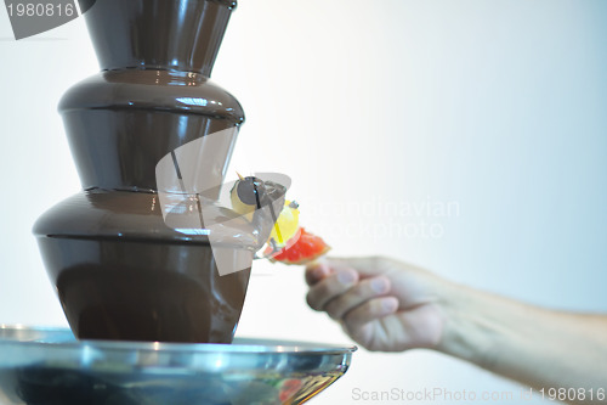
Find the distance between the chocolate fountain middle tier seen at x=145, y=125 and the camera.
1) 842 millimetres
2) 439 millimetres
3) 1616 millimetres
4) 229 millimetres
1)
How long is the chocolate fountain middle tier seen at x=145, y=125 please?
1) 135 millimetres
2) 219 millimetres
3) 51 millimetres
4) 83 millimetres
1)
